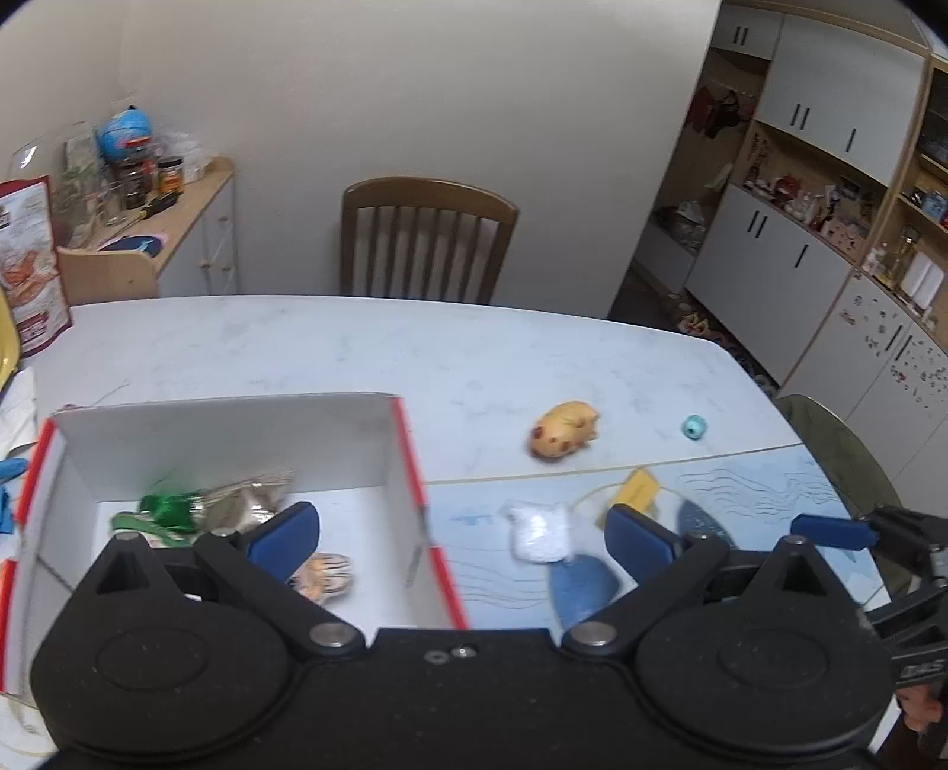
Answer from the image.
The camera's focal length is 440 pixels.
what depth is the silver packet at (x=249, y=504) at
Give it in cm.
~27.8 cm.
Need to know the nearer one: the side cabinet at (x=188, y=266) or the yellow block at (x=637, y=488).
The yellow block.
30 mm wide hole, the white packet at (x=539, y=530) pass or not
No.
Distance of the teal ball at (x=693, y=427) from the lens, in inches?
~20.0 in.
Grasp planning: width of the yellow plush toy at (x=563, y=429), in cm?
~4.9 cm.
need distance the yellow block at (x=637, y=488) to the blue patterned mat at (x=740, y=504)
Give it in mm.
~183 mm.
